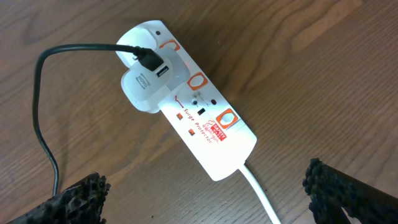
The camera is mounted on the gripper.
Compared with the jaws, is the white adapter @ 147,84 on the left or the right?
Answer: left
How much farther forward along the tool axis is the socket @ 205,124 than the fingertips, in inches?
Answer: 4.8 in
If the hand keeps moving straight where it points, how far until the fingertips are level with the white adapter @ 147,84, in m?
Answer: 0.120 m
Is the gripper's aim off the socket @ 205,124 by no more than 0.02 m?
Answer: no
